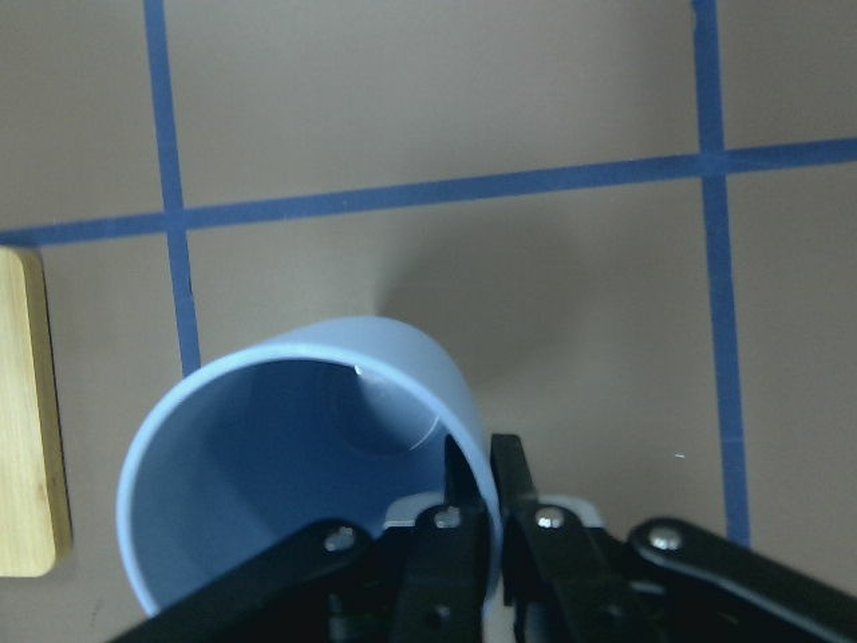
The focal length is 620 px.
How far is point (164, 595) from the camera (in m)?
0.133
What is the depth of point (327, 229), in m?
0.264
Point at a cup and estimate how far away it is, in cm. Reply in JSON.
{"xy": [256, 456], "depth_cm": 18.3}
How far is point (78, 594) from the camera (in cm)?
28.5
